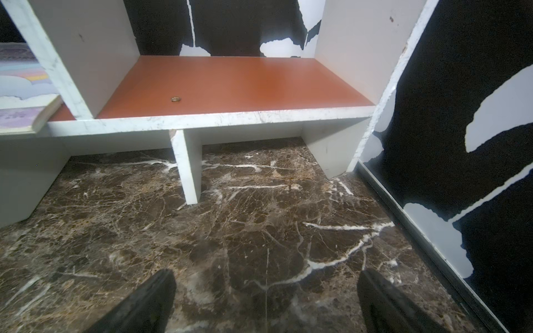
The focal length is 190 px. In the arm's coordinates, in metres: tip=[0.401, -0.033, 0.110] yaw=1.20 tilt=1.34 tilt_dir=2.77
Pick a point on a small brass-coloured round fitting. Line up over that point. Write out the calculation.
Small brass-coloured round fitting: at (175, 99)
Where the gripper would land: (260, 329)
Error right in the image ≈ -0.077 m
Error up in the image ≈ 0.114 m
Image right, in the arm's axes = (cos(yaw), sin(yaw)) = (cos(1.20), sin(1.20)) = (0.362, 0.932)
Image up, in the arm's axes = (-sin(yaw), cos(yaw)) = (-0.932, 0.362)
Move = error right · image right + error up · image up = -0.077 · (0.362, 0.932) + 0.114 · (-0.932, 0.362) = (-0.134, -0.030) m
New position = tip + move = (0.401, -0.033) + (-0.134, -0.030) = (0.267, -0.063) m
Distance to move = √((-0.134)² + (-0.030)²) = 0.137 m
Lined up to begin with (within 0.02 m)? 0.137 ≥ 0.02, so no
